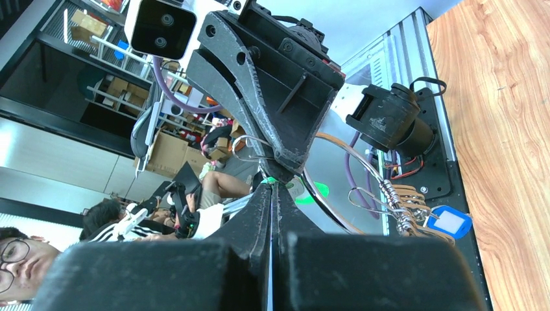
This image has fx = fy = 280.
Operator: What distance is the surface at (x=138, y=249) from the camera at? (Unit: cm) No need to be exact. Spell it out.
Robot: Three centimetres
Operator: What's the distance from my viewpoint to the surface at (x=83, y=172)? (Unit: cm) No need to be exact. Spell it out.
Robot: Three hundred sixty-four centimetres
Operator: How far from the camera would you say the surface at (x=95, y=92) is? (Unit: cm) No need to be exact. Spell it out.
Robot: Three hundred eighty-six centimetres
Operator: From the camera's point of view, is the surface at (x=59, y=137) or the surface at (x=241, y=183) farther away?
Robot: The surface at (x=59, y=137)
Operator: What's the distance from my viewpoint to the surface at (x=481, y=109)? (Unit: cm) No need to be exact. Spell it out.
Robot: Forty centimetres
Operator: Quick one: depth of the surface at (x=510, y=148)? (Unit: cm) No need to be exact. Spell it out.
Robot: Thirty-five centimetres
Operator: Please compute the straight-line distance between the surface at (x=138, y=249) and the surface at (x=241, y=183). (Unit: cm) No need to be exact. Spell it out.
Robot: Two hundred thirty-nine centimetres
